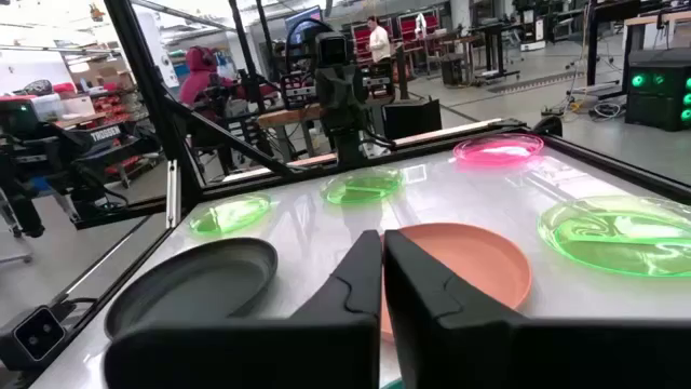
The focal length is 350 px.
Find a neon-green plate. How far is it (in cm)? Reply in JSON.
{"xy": [239, 211], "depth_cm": 67.8}
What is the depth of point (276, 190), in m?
0.755
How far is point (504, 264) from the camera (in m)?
0.364
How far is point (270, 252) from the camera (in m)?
0.455
